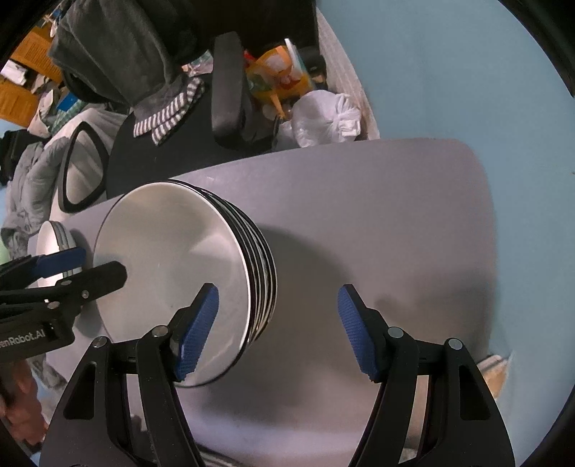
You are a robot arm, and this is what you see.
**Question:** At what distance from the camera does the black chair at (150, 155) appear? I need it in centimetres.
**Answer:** Its depth is about 47.0cm.

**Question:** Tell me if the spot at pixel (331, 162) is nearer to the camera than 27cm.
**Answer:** yep

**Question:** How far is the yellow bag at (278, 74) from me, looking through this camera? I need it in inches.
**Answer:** Approximately 21.3in.

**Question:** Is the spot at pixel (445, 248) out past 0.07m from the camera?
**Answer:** yep

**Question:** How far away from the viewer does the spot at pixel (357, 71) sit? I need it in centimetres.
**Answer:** Somewhere near 41.4cm.

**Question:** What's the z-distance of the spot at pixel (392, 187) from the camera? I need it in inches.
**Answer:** I'd say 6.5in.

